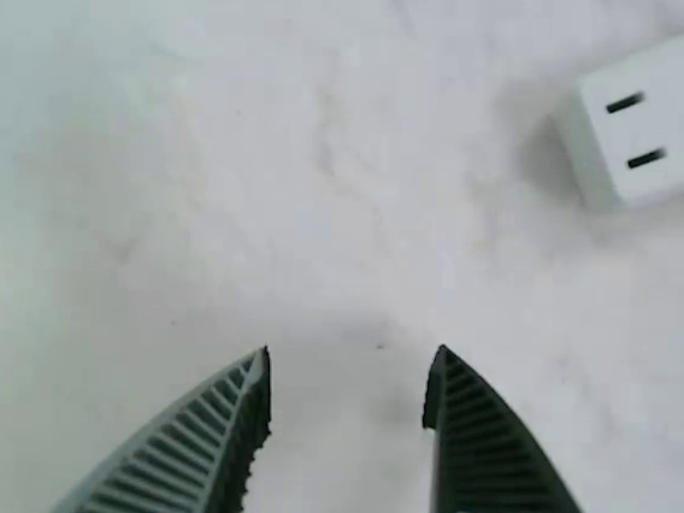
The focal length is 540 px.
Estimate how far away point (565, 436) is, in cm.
13.1
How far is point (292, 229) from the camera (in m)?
0.150
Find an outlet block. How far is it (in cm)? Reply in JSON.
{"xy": [634, 136], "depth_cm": 11.5}
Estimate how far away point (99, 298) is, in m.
0.168
